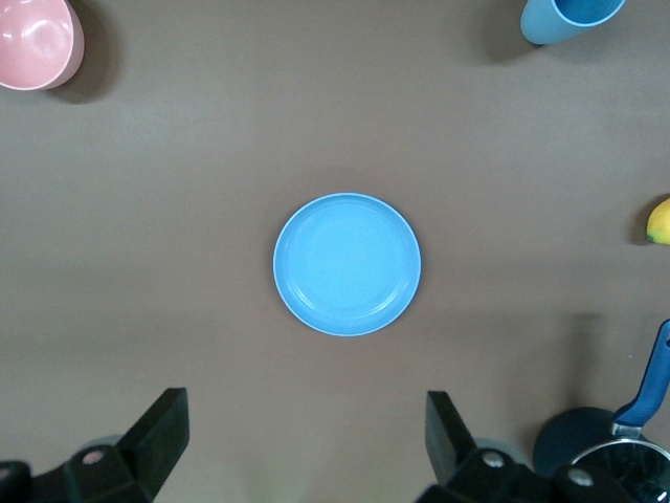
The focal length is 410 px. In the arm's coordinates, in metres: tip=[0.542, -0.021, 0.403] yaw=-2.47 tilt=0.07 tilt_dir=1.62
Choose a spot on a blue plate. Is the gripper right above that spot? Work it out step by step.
Blue plate: pixel (348, 256)
Where the gripper would land: (338, 246)
Error right in the image ≈ 0.013 m
Error up in the image ≈ -0.014 m
Image right, in the arm's axes = (cos(yaw), sin(yaw)) = (cos(-2.47), sin(-2.47)) = (-0.783, -0.622)
Image up, in the arm's axes = (-sin(yaw), cos(yaw)) = (0.622, -0.783)
Move = error right · image right + error up · image up = 0.013 · (-0.783, -0.622) + (-0.014) · (0.622, -0.783) = (-0.019, 0.003) m
Goal = tip + move = (0.542, -0.021) + (-0.019, 0.003) = (0.523, -0.018) m
Distance to move = √((-0.019)² + 0.003²) = 0.019 m
Lined up (within 0.02 m)? 0.019 < 0.02, so yes
